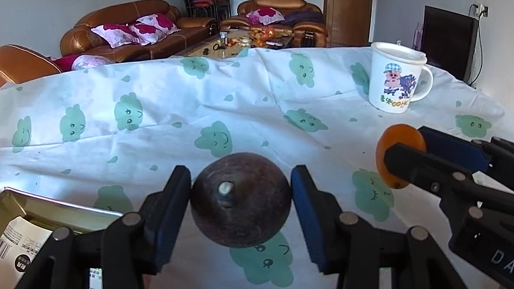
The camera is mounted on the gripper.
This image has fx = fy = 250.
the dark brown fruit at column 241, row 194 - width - 5 cm.
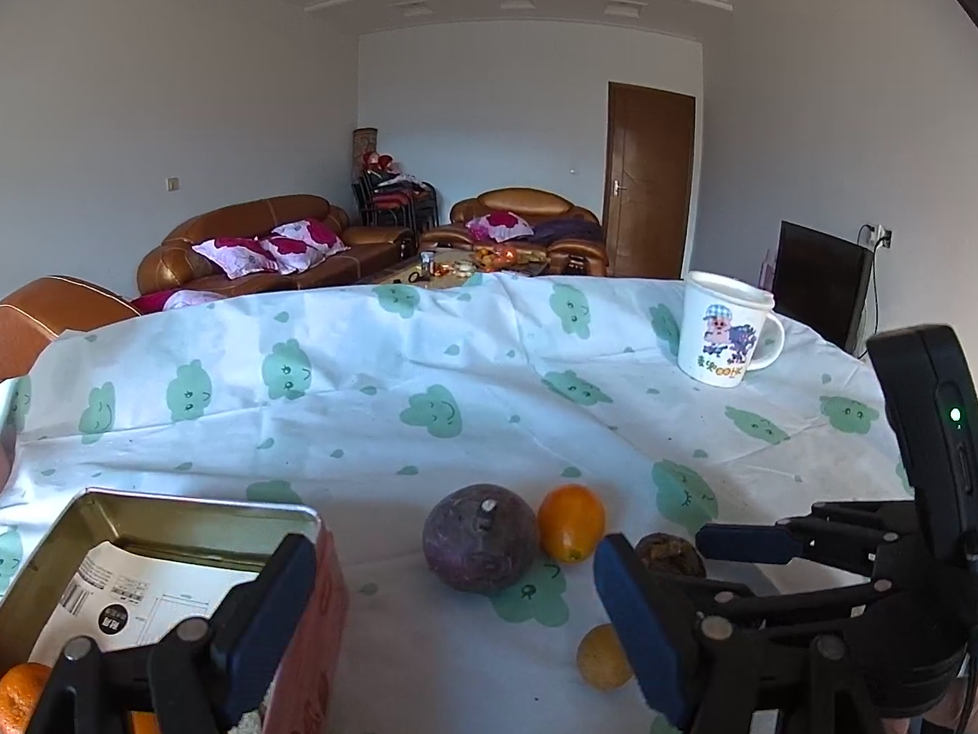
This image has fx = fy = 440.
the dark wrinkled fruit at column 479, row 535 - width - 5 cm.
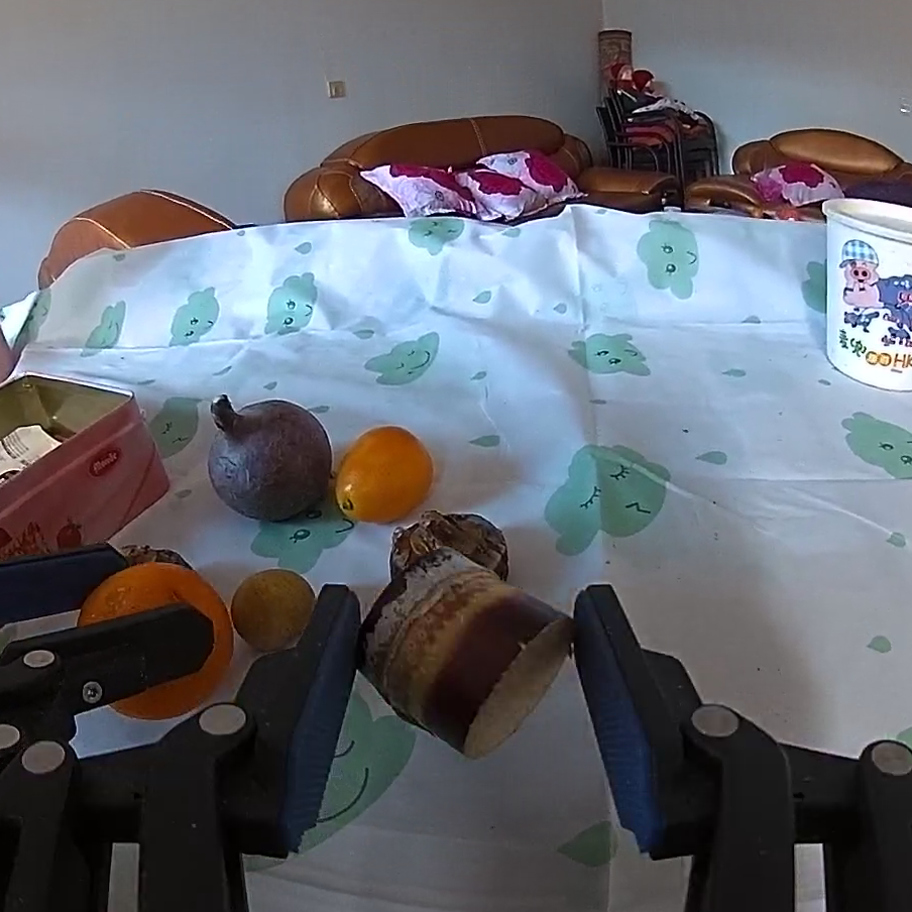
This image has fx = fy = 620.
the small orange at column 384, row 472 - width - 4 cm.
